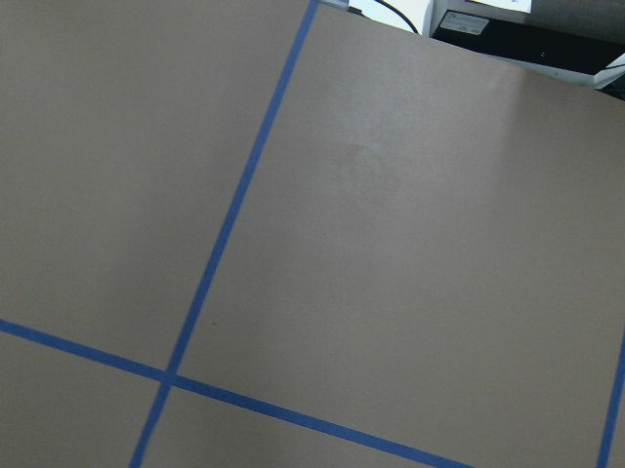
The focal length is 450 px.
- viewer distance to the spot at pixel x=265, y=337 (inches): 16.2
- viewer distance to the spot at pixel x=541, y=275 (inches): 17.3
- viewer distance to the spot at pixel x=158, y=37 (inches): 17.8
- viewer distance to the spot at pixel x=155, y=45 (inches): 17.7
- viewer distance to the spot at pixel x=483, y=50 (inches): 22.4
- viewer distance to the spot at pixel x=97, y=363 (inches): 15.7
